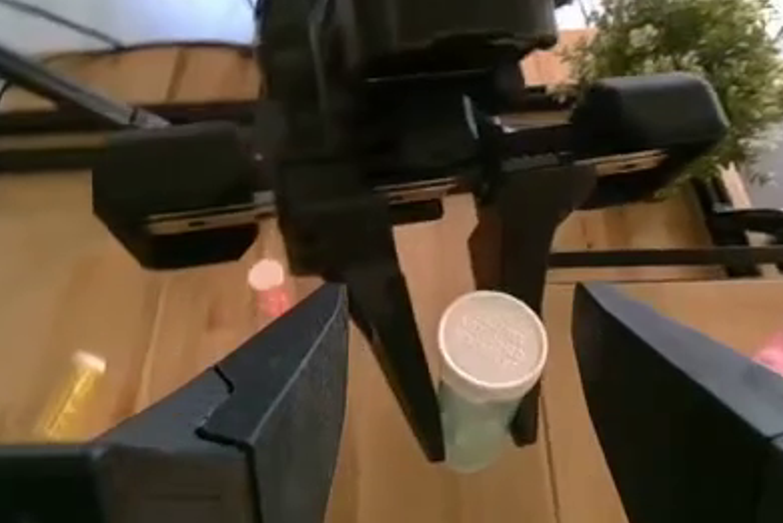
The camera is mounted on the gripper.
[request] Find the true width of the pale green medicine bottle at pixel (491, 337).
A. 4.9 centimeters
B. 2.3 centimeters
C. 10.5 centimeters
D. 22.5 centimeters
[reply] B. 2.3 centimeters
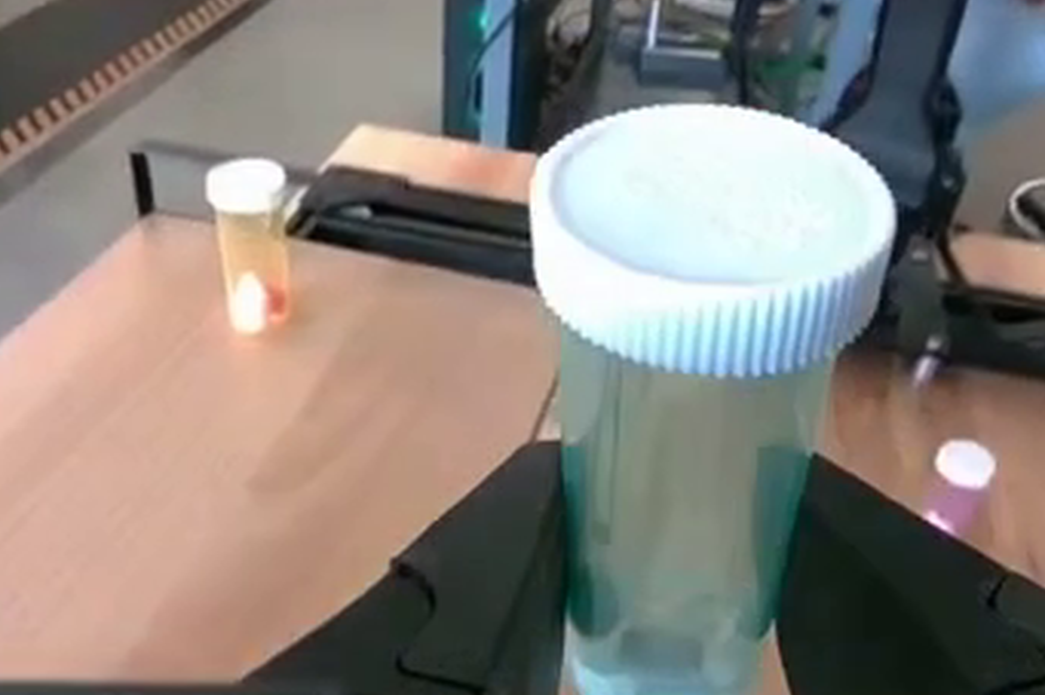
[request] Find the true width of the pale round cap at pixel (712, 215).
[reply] 2.6 centimeters.
